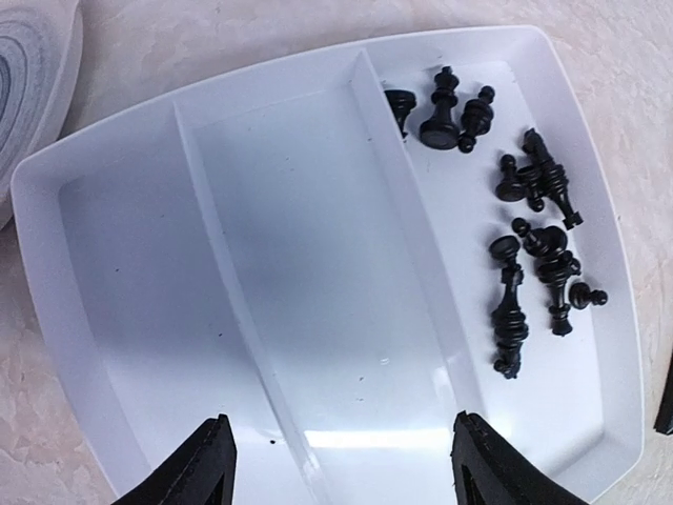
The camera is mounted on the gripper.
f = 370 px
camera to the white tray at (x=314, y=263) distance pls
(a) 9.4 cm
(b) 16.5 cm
b
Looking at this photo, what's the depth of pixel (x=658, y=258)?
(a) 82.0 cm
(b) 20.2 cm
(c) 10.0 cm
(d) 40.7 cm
b
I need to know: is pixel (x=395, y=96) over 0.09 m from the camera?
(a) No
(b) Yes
b
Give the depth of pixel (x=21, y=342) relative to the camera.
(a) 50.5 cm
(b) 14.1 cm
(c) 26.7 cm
b
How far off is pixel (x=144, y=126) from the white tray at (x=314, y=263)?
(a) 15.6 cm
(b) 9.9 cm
b
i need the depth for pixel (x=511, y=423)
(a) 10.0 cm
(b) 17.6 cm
b
